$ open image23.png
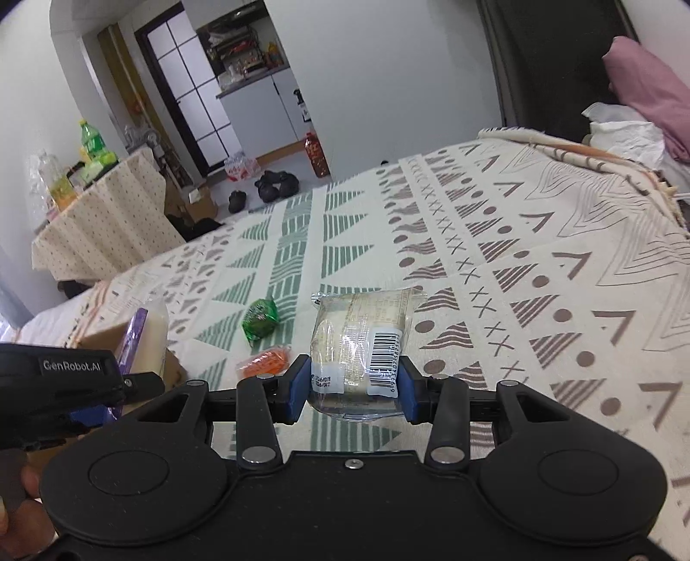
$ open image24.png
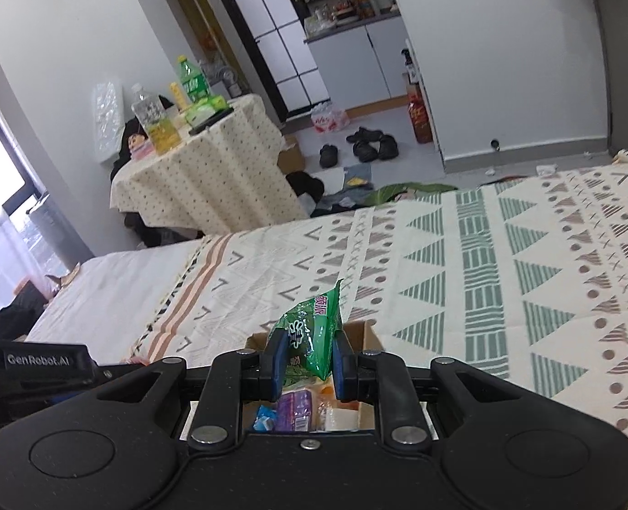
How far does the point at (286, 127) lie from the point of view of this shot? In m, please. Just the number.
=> 3.069
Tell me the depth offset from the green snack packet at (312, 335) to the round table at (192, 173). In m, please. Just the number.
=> 0.743
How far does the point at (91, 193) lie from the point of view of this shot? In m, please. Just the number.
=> 1.437
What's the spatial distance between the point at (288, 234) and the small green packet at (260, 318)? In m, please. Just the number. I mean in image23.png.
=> 0.206
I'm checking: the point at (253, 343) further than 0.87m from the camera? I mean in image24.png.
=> no
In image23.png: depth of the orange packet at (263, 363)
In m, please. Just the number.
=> 0.289
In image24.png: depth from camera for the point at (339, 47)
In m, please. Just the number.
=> 2.229
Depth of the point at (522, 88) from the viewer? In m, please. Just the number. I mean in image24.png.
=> 1.151
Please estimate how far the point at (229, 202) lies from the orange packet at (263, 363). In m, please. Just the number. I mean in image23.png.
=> 2.083
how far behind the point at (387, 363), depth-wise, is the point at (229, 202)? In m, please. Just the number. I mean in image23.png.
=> 1.983
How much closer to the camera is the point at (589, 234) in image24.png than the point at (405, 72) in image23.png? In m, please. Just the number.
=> 0.808
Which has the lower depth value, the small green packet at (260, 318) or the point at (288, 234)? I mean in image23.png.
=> small green packet at (260, 318)
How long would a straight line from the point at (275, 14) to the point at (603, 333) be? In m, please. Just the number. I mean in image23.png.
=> 1.550
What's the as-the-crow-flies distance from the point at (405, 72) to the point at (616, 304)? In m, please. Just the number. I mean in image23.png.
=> 1.379
